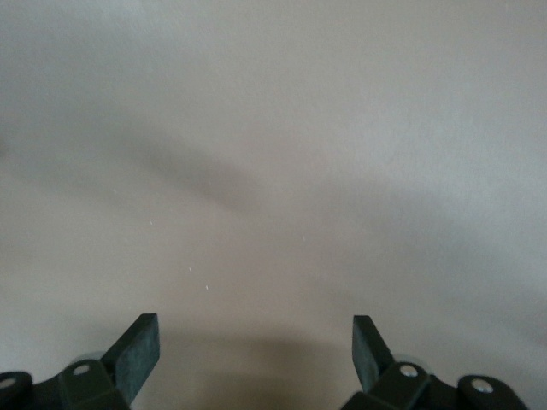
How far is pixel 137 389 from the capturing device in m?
0.126

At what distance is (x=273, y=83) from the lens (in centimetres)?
27.9

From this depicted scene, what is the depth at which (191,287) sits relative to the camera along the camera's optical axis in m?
0.335

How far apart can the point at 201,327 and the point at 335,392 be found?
0.172 metres

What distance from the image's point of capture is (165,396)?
0.376m

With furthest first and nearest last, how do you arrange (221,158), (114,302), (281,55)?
(114,302) > (221,158) > (281,55)

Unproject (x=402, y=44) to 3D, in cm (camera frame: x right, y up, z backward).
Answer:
(10.5, 13.5, -27.1)

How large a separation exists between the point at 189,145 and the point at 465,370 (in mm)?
383

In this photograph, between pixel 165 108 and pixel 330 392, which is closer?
pixel 165 108

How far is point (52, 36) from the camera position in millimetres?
266

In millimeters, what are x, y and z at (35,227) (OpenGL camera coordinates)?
(-230, -18, -314)

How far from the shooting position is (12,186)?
302 millimetres

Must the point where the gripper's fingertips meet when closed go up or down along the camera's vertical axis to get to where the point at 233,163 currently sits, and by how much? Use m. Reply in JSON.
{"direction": "up", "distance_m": 0.103}

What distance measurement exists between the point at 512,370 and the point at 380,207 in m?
0.255

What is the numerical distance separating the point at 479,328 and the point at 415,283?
3.71 inches

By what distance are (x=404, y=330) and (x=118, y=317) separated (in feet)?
0.995

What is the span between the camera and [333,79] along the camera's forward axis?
278 millimetres

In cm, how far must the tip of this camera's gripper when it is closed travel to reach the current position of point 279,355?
22.0

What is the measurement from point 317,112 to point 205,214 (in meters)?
0.138

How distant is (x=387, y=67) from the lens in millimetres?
276

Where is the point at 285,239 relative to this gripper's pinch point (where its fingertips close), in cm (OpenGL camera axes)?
(2.0, 3.2, -15.6)

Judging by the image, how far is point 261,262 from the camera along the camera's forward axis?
32.7 centimetres

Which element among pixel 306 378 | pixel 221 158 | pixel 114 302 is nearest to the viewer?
pixel 221 158

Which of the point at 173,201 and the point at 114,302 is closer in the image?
the point at 173,201

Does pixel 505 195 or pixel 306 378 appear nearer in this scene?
pixel 505 195

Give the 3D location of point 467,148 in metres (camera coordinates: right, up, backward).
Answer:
(0.172, 0.055, -0.296)

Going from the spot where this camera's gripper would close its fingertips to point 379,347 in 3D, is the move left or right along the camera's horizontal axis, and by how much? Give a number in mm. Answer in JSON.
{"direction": "right", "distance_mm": 48}
